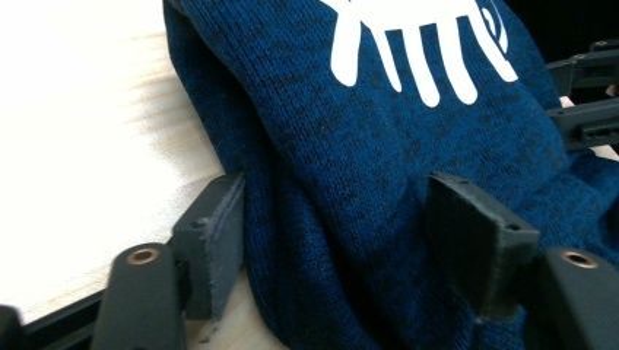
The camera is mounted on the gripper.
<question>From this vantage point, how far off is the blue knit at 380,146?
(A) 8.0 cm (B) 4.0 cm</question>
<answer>A</answer>
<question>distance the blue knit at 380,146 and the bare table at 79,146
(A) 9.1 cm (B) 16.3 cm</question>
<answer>A</answer>
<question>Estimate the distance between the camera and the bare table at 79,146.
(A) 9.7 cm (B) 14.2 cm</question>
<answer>A</answer>
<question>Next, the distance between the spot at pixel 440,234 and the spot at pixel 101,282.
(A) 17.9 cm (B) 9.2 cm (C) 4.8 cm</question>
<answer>B</answer>
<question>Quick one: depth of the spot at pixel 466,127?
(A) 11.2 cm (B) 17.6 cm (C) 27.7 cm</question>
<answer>A</answer>
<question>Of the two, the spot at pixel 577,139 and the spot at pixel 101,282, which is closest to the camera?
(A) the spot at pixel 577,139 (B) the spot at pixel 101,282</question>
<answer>B</answer>
